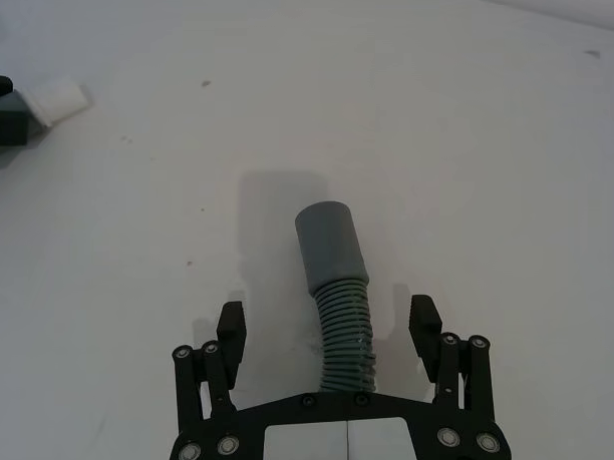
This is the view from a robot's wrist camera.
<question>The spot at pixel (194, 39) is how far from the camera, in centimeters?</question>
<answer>around 27.5 cm</answer>
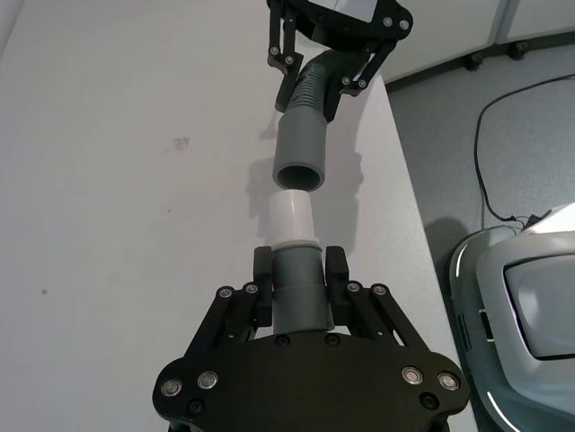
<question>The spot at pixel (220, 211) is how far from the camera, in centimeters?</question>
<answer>around 33.4 cm</answer>
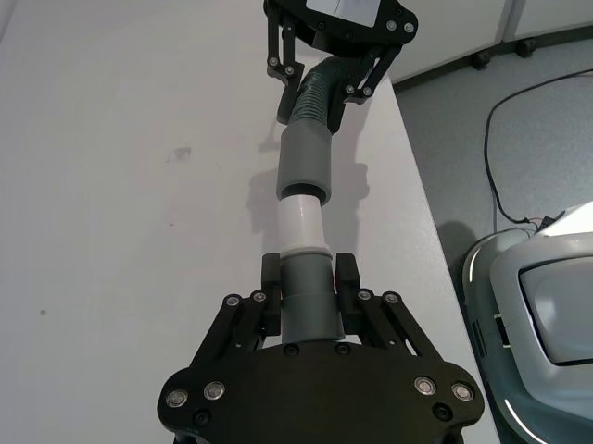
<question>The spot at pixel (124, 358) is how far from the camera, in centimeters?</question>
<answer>around 28.1 cm</answer>
